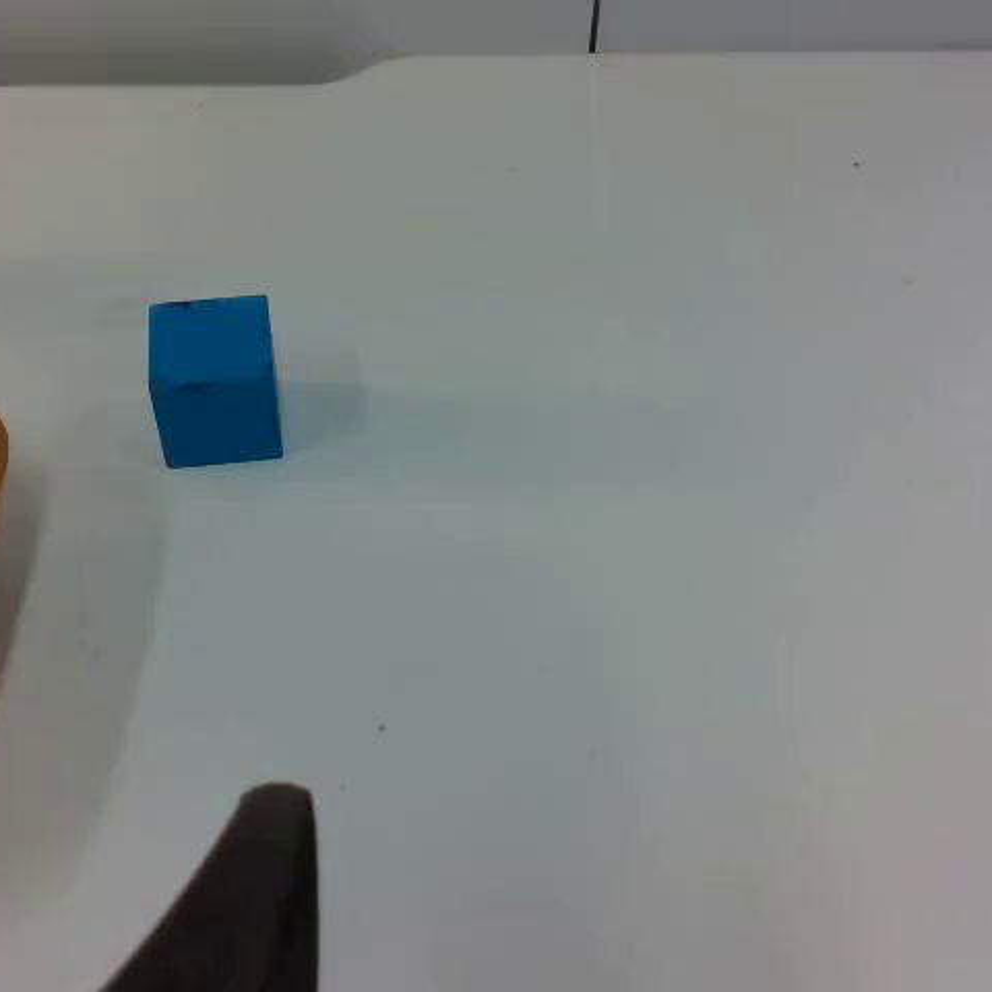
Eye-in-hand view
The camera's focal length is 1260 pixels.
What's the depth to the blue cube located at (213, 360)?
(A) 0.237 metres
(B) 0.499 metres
B
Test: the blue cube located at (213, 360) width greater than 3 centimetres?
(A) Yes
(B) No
A
